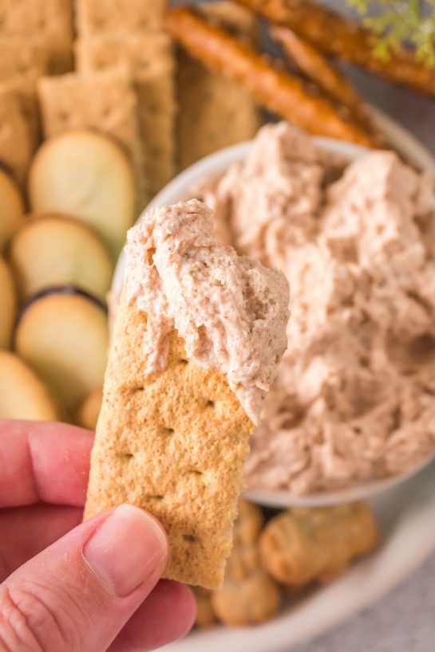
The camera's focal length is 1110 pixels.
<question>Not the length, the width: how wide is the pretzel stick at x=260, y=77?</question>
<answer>Approx. 10 millimetres.</answer>
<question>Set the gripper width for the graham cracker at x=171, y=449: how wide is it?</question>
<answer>Approx. 31 millimetres.</answer>
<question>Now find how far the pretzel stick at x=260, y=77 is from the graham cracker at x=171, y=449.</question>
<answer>Approx. 136 millimetres.</answer>
